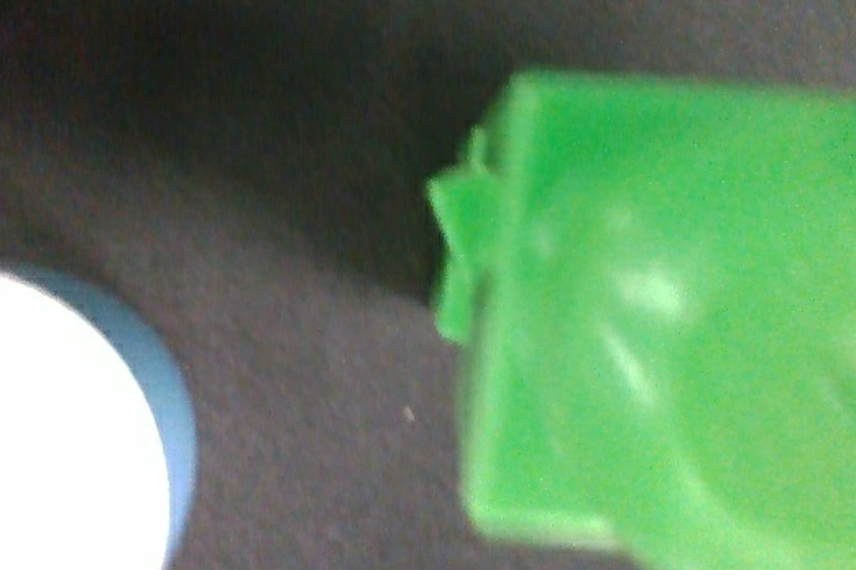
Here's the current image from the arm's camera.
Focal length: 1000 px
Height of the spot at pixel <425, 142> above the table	0.0 cm
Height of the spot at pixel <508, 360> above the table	11.0 cm
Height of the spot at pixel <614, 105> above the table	11.0 cm
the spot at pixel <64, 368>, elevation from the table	5.5 cm
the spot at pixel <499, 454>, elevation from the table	10.9 cm
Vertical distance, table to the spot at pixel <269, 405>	0.0 cm
